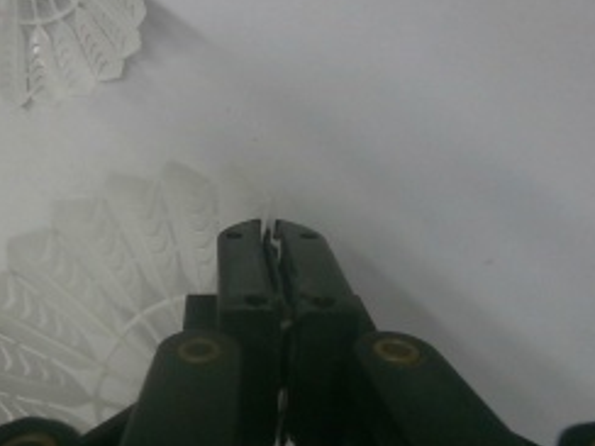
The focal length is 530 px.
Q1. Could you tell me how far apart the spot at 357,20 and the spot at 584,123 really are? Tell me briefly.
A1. The distance from the spot at 357,20 to the spot at 584,123 is 8.3 cm.

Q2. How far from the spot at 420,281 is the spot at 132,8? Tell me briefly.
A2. The spot at 420,281 lies at a distance from the spot at 132,8 of about 12.8 cm.

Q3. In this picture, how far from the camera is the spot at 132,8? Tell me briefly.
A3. Seen from the camera, the spot at 132,8 lies at a depth of 17.1 cm.

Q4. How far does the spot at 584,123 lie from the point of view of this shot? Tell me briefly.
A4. The range from the camera to the spot at 584,123 is 19.2 cm.

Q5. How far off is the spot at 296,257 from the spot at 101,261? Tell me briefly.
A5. The distance from the spot at 101,261 to the spot at 296,257 is 8.7 cm.

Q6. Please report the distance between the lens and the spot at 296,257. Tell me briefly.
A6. Relative to the camera, the spot at 296,257 sits at a depth of 9.7 cm.

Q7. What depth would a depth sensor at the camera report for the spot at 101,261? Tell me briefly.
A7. Relative to the camera, the spot at 101,261 sits at a depth of 15.9 cm.

